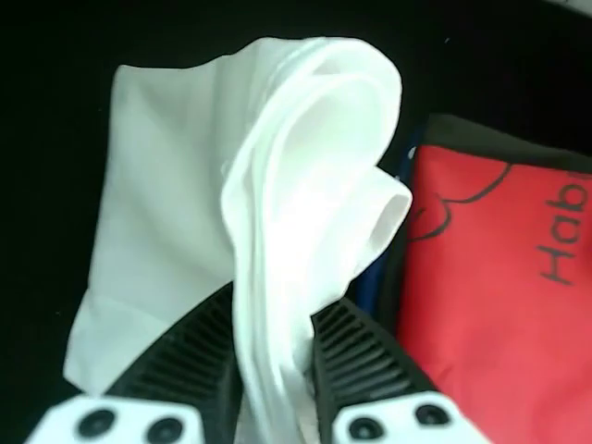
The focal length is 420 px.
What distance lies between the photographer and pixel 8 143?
0.218 metres

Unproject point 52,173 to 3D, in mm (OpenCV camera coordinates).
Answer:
(-133, -26, 220)

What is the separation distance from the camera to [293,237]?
0.379ft

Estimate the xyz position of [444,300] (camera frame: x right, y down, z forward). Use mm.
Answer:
(54, 31, 164)

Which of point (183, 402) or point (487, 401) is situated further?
point (487, 401)

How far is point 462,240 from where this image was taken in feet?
0.569

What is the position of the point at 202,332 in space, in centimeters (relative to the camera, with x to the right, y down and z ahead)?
(-2.5, 2.7, 10.2)

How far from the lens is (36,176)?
0.219 m

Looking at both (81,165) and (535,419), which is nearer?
(535,419)

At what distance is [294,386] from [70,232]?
0.171m

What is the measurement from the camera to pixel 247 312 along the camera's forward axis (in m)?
0.103

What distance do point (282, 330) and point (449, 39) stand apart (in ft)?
0.713

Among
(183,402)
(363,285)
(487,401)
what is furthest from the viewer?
(363,285)

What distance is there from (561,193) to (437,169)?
2.20 inches

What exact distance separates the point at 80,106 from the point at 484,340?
0.741ft

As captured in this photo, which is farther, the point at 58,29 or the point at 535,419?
the point at 58,29

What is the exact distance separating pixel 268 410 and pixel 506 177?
14.7 cm

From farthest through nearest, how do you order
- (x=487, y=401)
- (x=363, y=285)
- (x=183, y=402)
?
(x=363, y=285)
(x=487, y=401)
(x=183, y=402)

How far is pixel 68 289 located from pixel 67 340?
2.7 cm

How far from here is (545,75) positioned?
25.4 centimetres

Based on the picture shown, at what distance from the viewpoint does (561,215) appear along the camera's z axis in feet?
0.609

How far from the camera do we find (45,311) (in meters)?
0.216

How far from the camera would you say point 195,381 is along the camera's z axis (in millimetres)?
88
